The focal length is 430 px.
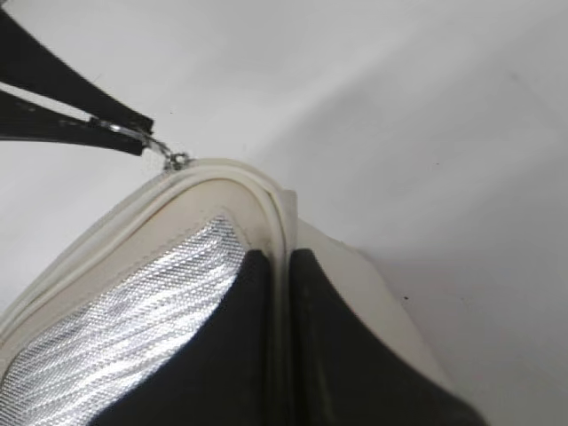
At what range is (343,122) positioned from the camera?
250 mm

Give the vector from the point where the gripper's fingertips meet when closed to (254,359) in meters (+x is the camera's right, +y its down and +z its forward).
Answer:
(-0.004, 0.001, -0.050)

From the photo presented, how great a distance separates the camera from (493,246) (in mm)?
196

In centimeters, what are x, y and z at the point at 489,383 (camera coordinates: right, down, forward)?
(8.4, 7.7, 18.1)

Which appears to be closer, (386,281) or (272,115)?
(386,281)

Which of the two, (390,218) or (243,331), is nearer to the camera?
(243,331)

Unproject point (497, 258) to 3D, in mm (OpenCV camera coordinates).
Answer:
(94, 27, 194)

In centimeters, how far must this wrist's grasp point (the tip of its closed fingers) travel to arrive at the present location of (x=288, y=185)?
13.5

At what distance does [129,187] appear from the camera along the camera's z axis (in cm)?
30.9

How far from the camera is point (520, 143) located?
20.5 centimetres

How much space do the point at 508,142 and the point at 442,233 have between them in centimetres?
5.3

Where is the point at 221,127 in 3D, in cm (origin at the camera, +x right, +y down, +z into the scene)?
(-4.3, -4.6, 28.9)

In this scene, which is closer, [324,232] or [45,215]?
[324,232]

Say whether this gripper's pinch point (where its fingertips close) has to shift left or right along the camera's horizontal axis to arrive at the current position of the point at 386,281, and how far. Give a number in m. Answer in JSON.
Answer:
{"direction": "right", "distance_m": 0.050}

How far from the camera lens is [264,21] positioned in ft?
0.987

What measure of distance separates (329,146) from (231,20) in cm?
13.5

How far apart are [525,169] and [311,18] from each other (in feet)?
0.531

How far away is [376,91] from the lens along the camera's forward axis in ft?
0.808

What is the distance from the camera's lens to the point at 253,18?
1.006 ft

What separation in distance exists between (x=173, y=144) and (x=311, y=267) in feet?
0.727

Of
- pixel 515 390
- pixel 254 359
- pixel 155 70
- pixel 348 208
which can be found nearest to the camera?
pixel 254 359

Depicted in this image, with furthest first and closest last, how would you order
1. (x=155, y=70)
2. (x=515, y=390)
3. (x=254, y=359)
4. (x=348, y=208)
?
(x=155, y=70) > (x=348, y=208) > (x=515, y=390) > (x=254, y=359)

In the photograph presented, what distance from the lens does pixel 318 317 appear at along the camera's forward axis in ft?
0.278

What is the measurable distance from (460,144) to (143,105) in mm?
228

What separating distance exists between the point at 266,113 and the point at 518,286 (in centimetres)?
16.9

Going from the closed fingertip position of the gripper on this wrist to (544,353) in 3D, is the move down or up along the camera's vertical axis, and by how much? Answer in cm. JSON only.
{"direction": "down", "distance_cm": 3.7}

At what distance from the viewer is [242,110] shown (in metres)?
0.285
